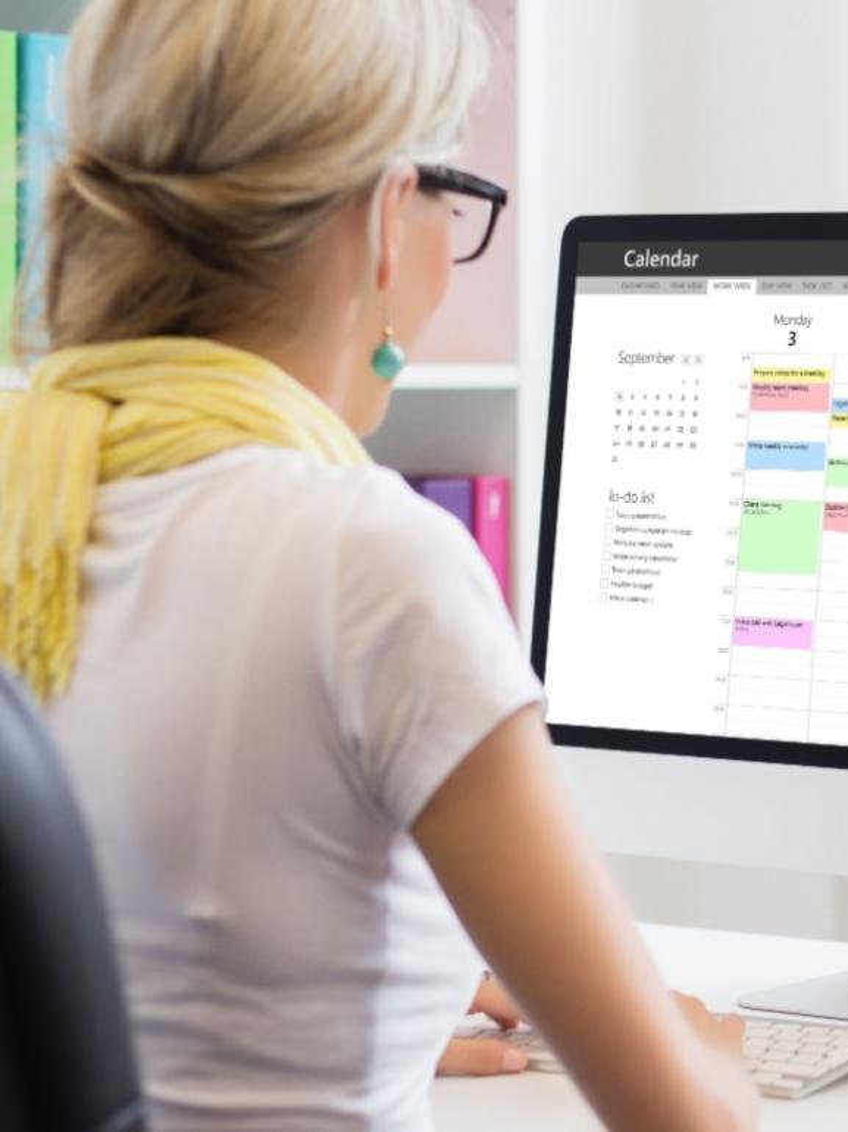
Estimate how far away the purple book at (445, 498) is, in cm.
337.0
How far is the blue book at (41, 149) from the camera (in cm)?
222.7
